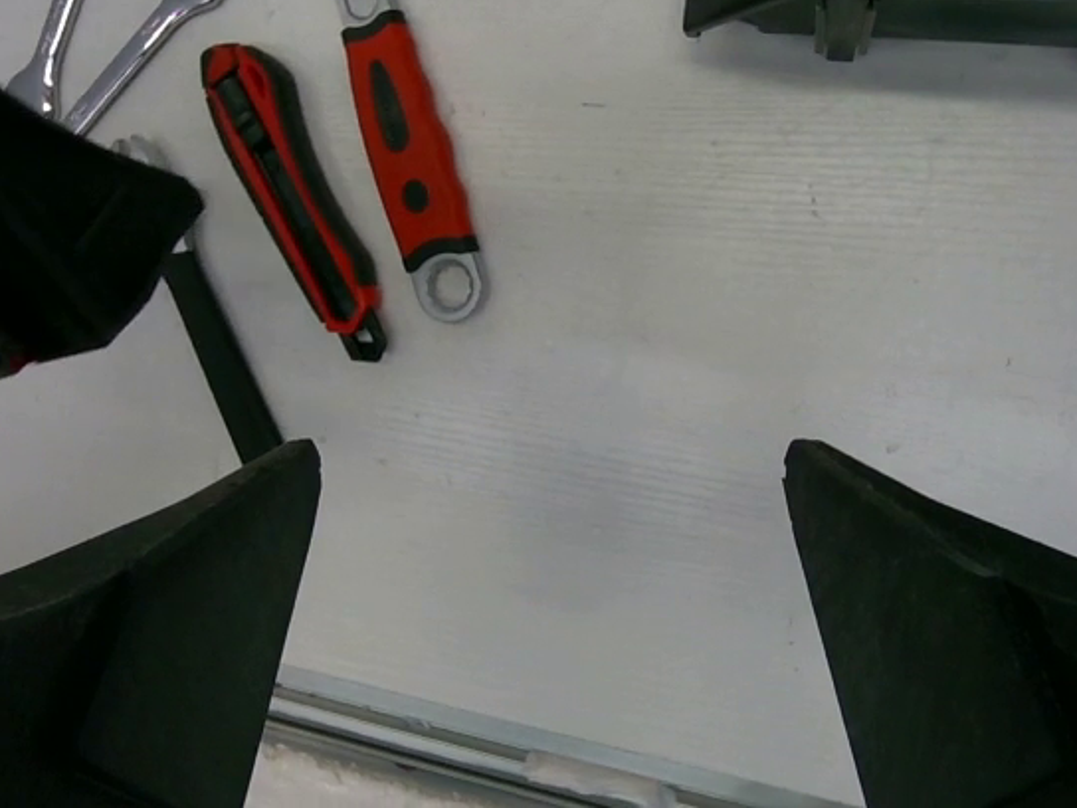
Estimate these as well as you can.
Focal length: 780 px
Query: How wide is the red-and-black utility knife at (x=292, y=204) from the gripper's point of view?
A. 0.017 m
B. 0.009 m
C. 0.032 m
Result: C
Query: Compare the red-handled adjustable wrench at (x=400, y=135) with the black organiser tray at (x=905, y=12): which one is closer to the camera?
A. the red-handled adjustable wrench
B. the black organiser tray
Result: B
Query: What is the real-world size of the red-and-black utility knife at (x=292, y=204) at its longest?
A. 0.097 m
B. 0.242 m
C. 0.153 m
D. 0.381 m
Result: C
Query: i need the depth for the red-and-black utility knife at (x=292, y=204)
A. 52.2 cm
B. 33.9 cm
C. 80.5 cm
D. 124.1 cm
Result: B
